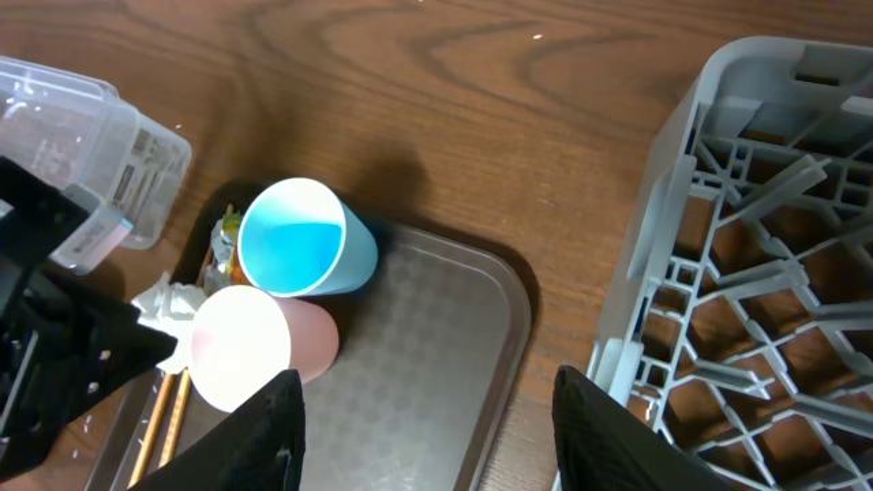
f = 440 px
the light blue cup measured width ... 85 mm
